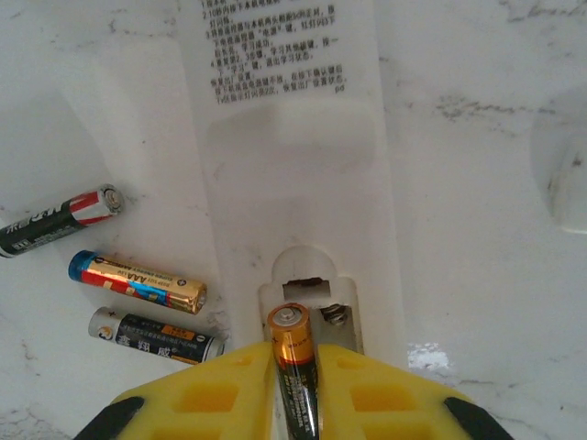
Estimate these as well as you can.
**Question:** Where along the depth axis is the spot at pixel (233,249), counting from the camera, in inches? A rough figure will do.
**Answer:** Roughly 4 in.

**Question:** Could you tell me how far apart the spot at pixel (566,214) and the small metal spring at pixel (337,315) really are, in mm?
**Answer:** It comes to 70 mm.

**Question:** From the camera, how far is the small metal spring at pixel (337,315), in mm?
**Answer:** I'd estimate 95 mm.

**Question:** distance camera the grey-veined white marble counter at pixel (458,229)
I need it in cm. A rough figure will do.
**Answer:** Maybe 10 cm.

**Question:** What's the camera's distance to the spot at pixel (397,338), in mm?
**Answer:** I'd say 97 mm.

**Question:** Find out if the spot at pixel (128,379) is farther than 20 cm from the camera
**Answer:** No

